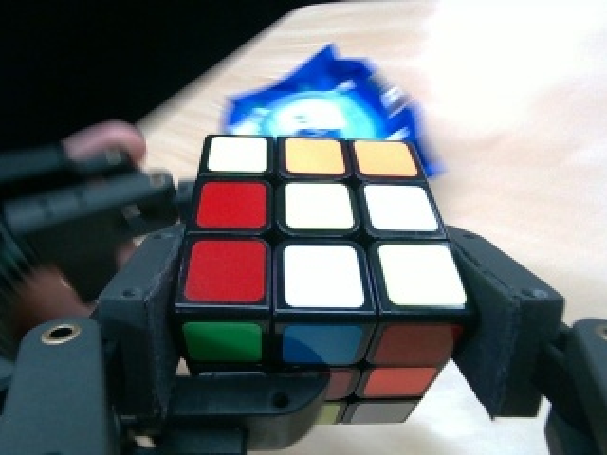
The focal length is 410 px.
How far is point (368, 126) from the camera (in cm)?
30.2
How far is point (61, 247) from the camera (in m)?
0.127
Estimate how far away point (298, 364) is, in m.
0.074
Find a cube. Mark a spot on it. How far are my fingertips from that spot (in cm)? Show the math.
Where the fingertips would meet: at (308, 251), depth: about 11.2 cm
Cube: at (321, 211), depth: about 8.2 cm
Ahead = object depth - fingertip depth = 8.2 - 11.2 = -3.0 cm
Right of the fingertips: about 0.0 cm
Down from the fingertips: about -1.0 cm
Total distance = sqrt(ahead^2 + right^2 + down^2) = sqrt((-3.0)^2 + 0.0^2 + (-1.0)^2) = 3.2 cm
